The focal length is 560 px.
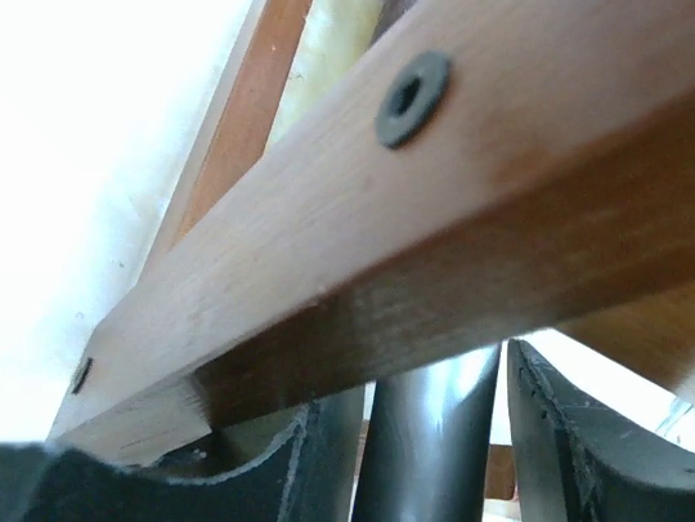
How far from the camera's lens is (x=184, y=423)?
98mm

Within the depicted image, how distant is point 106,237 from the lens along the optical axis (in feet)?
0.502

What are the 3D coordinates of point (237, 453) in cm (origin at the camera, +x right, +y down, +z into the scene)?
(-1.4, 2.5, 7.6)

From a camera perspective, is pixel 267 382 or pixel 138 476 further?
pixel 267 382

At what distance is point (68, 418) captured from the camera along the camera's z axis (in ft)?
0.397

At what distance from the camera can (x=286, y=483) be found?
0.073 meters

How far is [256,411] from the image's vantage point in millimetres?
88

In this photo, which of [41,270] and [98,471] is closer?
[98,471]

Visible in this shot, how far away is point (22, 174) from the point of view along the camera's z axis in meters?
0.147

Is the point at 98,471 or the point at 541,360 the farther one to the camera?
the point at 541,360

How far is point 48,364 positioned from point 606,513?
124 millimetres

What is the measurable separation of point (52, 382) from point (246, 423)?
0.067 meters

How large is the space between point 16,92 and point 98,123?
0.019 m

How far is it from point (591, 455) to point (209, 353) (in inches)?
1.99

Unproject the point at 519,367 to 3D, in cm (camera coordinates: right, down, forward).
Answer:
(3.8, 2.4, 11.9)

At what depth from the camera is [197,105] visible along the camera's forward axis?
7.14 inches

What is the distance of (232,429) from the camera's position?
8.9 cm

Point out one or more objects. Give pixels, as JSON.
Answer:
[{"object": "wine rack", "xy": [599, 184]}]
